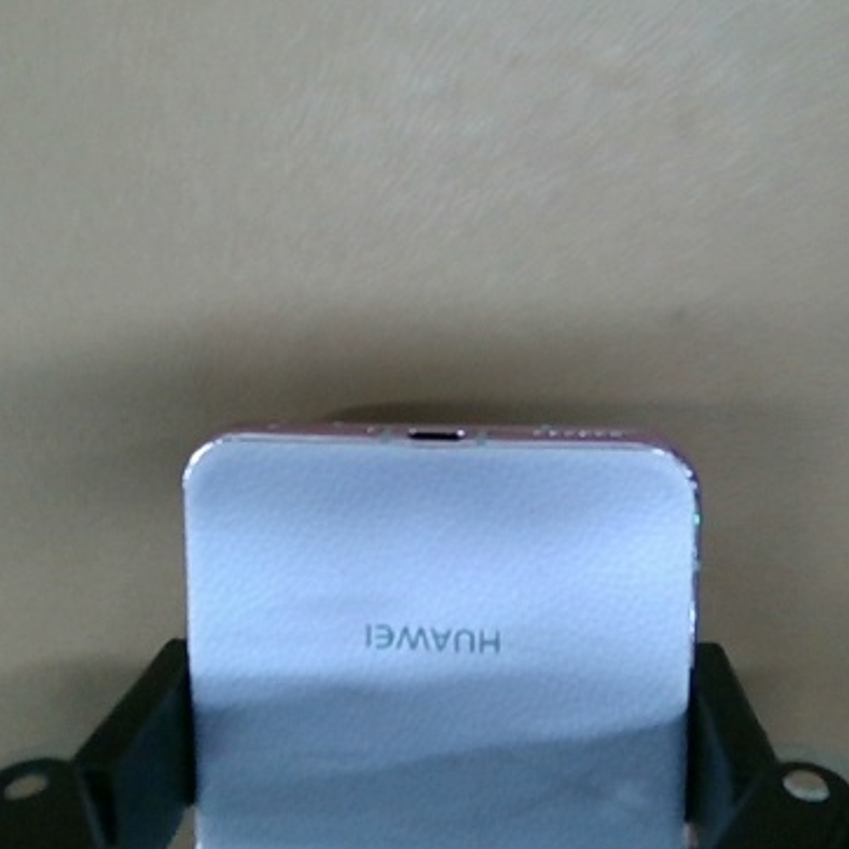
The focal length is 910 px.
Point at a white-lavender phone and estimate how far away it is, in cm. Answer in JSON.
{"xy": [443, 618], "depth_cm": 13.1}
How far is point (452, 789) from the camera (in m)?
0.132
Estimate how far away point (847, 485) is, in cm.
15.7
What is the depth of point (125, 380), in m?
0.150
